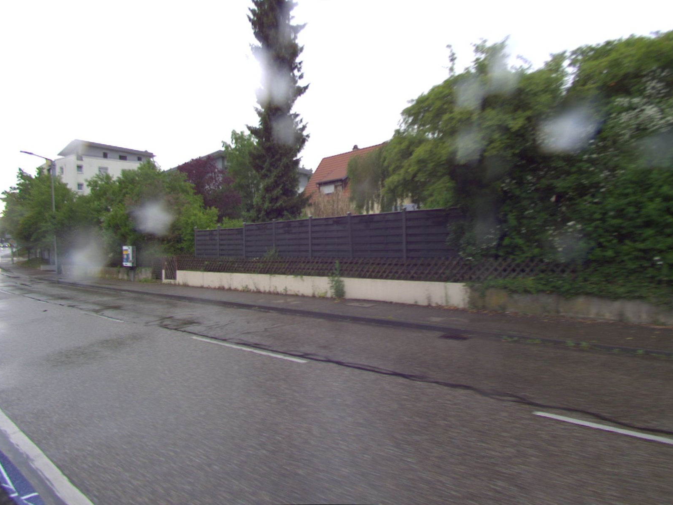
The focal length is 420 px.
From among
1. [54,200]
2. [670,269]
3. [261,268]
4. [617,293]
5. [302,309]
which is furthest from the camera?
[54,200]

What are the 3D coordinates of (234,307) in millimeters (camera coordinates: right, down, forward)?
(-3012, 1583, 12262)

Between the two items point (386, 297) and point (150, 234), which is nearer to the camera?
point (386, 297)

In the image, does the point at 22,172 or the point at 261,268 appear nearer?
the point at 261,268

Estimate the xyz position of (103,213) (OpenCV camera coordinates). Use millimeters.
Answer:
(-13744, -2235, 24440)

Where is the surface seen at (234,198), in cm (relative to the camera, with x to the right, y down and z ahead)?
(-860, -438, 3496)

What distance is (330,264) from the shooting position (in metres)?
12.6

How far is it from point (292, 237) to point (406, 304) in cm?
562

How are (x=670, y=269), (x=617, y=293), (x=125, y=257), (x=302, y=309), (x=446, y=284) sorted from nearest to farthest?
(x=670, y=269), (x=617, y=293), (x=446, y=284), (x=302, y=309), (x=125, y=257)

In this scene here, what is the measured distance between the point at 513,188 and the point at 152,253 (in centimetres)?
1767

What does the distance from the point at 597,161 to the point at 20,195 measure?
167 feet

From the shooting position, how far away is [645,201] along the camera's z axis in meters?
7.68

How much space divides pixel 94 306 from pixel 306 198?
30.9 ft

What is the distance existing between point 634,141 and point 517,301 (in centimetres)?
372

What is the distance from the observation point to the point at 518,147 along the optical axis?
28.2 feet

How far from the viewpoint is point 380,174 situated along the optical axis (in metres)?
15.4

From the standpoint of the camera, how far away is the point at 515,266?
9.10 m

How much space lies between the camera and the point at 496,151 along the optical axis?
25.2ft

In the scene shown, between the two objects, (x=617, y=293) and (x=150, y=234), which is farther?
(x=150, y=234)

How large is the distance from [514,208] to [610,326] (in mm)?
2845

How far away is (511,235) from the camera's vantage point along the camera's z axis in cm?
944

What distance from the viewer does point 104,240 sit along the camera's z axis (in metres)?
24.4

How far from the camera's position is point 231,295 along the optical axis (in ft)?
47.2
